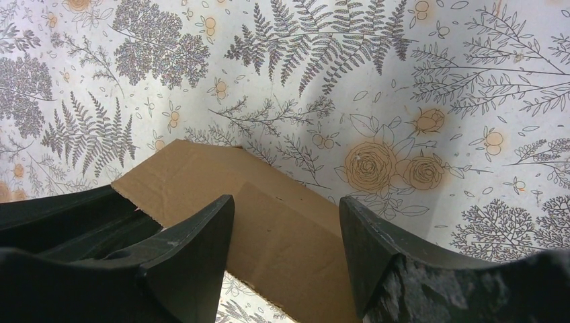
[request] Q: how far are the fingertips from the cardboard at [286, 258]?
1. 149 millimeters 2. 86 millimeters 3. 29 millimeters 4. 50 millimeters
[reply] 3. 29 millimeters
